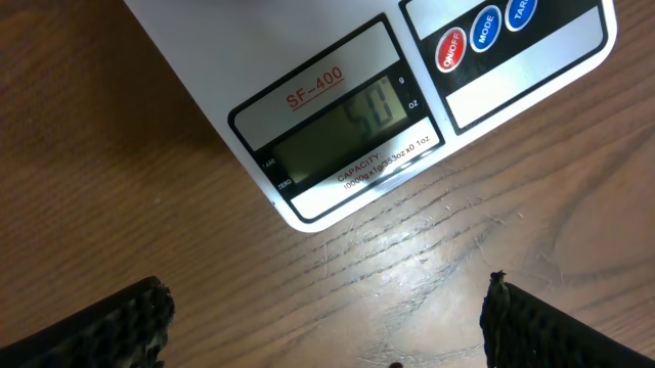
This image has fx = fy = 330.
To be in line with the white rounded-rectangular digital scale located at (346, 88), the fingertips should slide 0.7 cm to the right.
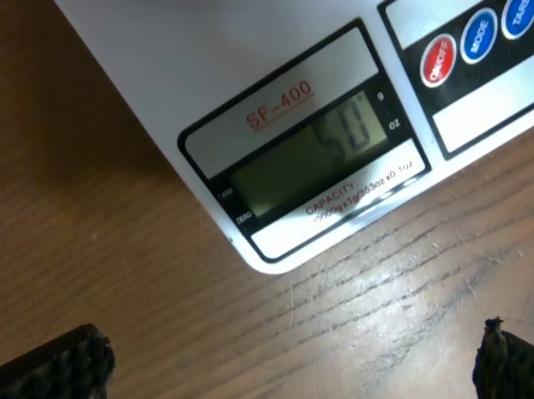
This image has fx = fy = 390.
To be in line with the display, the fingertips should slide 0.9 cm to the right.
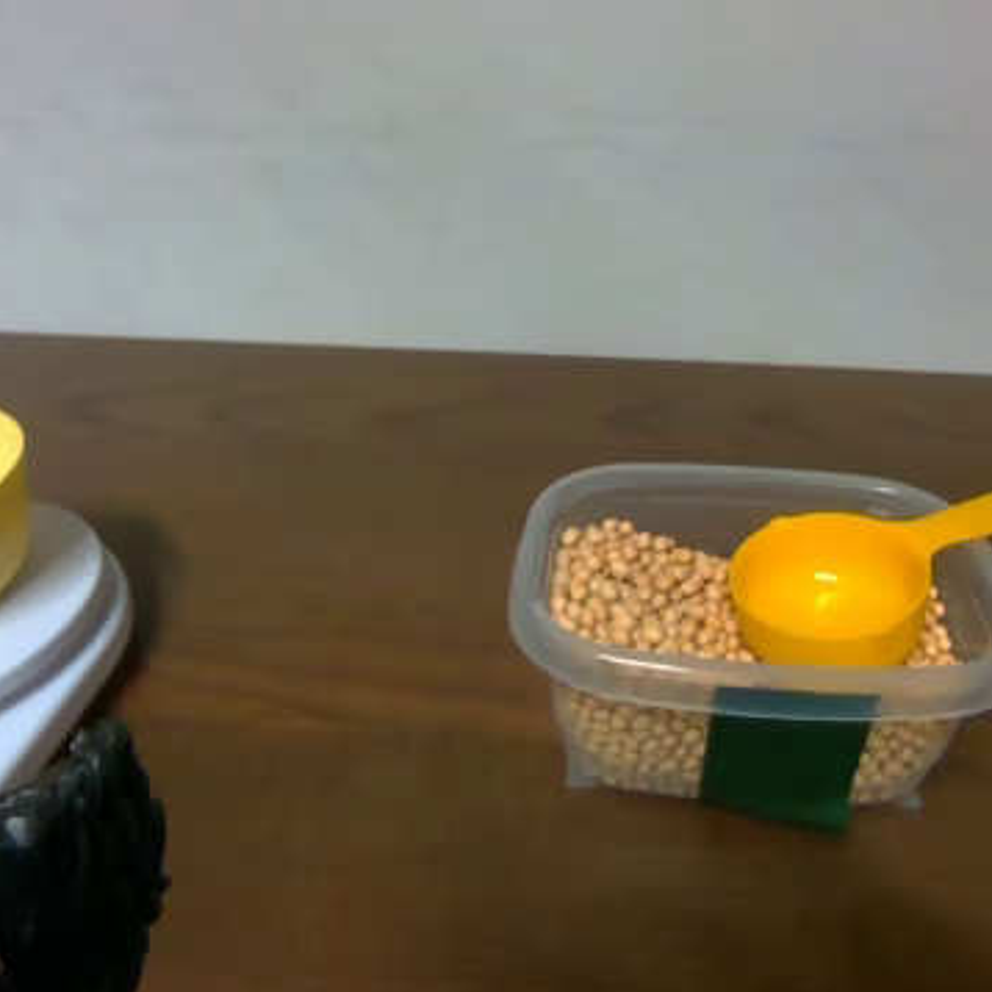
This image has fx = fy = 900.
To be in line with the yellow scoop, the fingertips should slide 8.0 cm to the right.
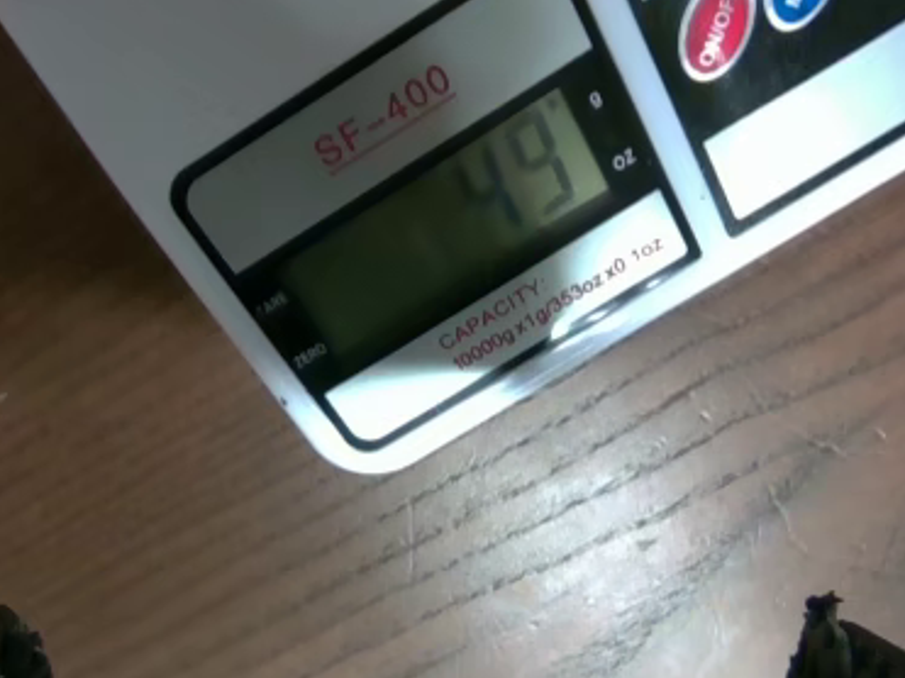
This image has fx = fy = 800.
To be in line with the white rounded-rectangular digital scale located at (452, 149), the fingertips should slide 0.6 cm to the right.
